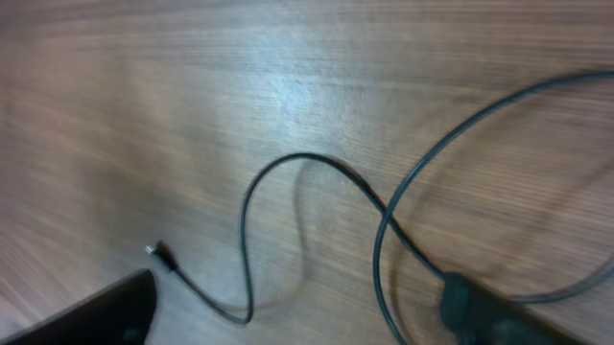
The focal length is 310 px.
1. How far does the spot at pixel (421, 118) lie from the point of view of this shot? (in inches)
I'd say 6 inches.
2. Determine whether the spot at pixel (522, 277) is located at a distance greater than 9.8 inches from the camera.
no
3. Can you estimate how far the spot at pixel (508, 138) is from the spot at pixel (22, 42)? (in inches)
Approximately 18 inches.
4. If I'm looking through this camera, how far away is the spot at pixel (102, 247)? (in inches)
11 inches from the camera.
